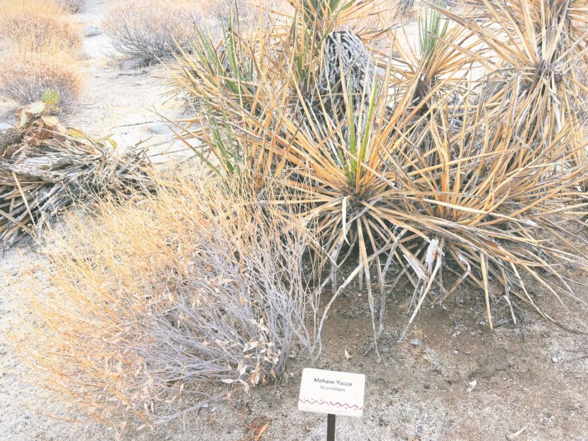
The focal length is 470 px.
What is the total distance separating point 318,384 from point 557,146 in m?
1.61

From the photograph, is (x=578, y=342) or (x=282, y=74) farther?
(x=282, y=74)

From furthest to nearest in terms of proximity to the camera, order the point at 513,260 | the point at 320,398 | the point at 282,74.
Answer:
the point at 282,74, the point at 513,260, the point at 320,398

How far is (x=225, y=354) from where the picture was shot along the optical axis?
1817mm

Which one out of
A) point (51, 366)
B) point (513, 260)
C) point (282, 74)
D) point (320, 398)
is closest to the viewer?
point (320, 398)

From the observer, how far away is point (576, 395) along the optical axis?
1.80 meters

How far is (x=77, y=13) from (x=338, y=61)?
12293 mm

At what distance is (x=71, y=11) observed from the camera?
12454 mm

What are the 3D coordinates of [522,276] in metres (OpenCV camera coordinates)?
(1.18, 0.29, 2.38)

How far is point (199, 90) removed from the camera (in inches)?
109

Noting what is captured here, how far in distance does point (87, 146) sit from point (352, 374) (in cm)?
319

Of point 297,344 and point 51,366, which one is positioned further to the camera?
point 297,344

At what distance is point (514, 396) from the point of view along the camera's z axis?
6.04 ft

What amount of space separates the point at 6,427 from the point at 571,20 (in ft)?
10.9

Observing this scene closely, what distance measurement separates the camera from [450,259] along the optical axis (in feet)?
7.93

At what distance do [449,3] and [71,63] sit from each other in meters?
5.09

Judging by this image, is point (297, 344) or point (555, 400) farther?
point (297, 344)

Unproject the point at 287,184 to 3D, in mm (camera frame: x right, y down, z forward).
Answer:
(-27, -168, 2203)

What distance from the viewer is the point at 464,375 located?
6.41ft

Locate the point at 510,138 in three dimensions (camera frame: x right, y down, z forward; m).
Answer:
(0.98, -0.37, 2.10)

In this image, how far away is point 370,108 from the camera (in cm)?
197

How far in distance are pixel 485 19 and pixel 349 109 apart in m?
1.40

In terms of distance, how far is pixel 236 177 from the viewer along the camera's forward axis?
2268mm
